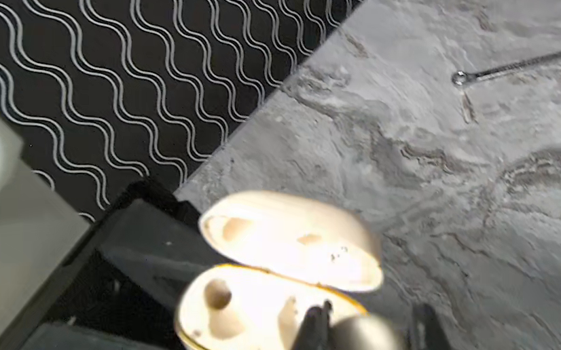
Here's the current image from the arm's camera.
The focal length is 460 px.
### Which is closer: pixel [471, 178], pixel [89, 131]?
pixel [471, 178]

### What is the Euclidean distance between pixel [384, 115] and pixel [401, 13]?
0.219 meters

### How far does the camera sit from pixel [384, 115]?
0.565 meters

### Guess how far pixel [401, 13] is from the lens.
0.686 meters

